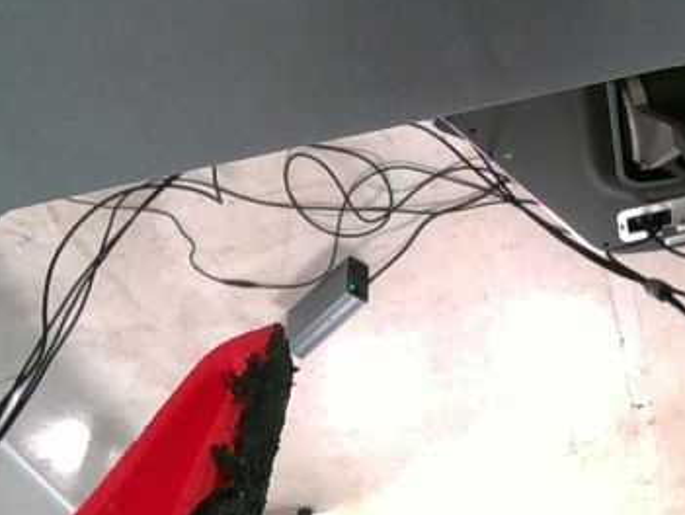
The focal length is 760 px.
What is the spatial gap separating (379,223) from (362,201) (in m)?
0.058

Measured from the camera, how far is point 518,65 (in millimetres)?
221

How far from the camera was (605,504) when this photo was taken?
2.051 m

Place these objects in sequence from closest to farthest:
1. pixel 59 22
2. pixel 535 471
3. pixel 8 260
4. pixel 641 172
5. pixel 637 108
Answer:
pixel 59 22 < pixel 637 108 < pixel 641 172 < pixel 8 260 < pixel 535 471

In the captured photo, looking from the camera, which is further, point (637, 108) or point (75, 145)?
point (637, 108)

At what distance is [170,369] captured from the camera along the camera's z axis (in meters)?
1.728

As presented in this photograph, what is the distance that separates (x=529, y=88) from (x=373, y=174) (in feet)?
3.697

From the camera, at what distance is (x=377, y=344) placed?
1.642m

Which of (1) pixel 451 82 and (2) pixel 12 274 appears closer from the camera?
(1) pixel 451 82

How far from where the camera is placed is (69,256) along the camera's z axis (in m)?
1.466

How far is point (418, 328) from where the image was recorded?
1605 mm

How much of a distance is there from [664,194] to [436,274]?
0.602 meters

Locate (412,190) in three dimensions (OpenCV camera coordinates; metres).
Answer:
(0.128, -0.122, 1.360)

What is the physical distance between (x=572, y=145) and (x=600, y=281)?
64.3cm

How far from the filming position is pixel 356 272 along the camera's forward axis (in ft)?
4.832

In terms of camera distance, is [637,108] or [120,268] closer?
[637,108]

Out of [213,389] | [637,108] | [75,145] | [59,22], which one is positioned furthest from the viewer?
[637,108]

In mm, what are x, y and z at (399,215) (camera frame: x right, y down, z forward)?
(106, -78, 1401)

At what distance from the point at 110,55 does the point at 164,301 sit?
4.578 ft

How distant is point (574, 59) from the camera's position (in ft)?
0.717

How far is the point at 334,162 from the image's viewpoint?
133.5 cm

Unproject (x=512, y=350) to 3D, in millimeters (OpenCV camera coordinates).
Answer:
(368, 200, 1634)
